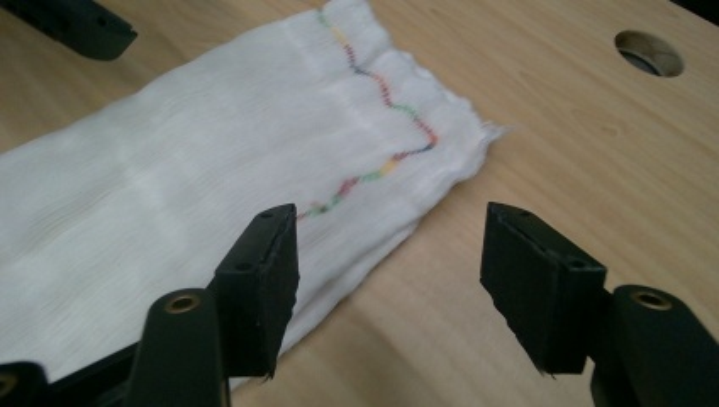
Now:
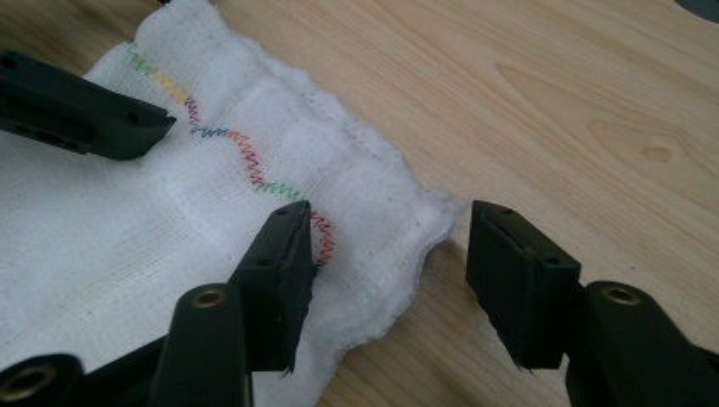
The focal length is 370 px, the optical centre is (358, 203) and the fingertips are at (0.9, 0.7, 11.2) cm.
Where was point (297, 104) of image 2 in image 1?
[409, 68]
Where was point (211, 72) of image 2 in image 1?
[363, 35]
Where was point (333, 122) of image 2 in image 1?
[430, 81]
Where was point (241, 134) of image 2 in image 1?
[379, 77]
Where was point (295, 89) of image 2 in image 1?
[407, 61]
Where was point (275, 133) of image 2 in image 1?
[399, 80]
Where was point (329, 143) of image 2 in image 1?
[429, 90]
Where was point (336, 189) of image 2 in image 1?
[435, 113]
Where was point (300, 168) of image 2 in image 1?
[415, 100]
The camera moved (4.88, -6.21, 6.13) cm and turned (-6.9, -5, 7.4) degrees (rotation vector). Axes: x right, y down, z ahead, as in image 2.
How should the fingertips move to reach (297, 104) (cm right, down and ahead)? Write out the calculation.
Same point in image 1: (409, 68)
Lens distortion: small
Corrected for the turn = (409, 68) rotated by (6.9, 5, -7.4) degrees = (424, 4)
Disparity in x = 424 - 297 = 127 px
Pixels from centre = 424 - 358 = 66 px
Depth = (focal length * move right - pixels from centre * move ahead) / disparity = (370 * 4.88 - 66 * 6.13) / 127 = (1805.6 - 404.58) / 127 = 1401.02 / 127 = 11.0 cm
Right of the camera = (x - centre x) * depth / focal length = (297 - 358) * 11.0 / 370 = -1.8 cm
Down from the camera = (y - centre y) * depth / focal length = (104 - 203) * 11.0 / 370 = -2.9 cm
Offset = (right, down, depth) - fingertips = (-1.8, -2.9, 11.0) - (0.9, 0.7, 11.2) = (-2.7, -3.6, -0.2) cm
Would closing now pinch that exact spot? no
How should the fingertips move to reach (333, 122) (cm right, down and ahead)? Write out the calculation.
Same point in image 1: (430, 81)
Lens distortion: small
Corrected for the turn = (430, 81) rotated by (6.9, 5, -7.4) degrees = (448, 15)
Disparity in x = 448 - 333 = 115 px
Pixels from centre = 448 - 358 = 90 px
Depth = (focal length * move right - pixels from centre * move ahead) / disparity = (370 * 4.88 - 90 * 6.13) / 115 = (1805.6 - 551.7) / 115 = 1253.9 / 115 = 10.9 cm
Right of the camera = (x - centre x) * depth / focal length = (333 - 358) * 10.9 / 370 = -0.7 cm
Down from the camera = (y - centre y) * depth / focal length = (122 - 203) * 10.9 / 370 = -2.4 cm
Offset = (right, down, depth) - fingertips = (-0.7, -2.4, 10.9) - (0.9, 0.7, 11.2) = (-1.6, -3.1, -0.3) cm
Would closing now pinch that exact spot? no
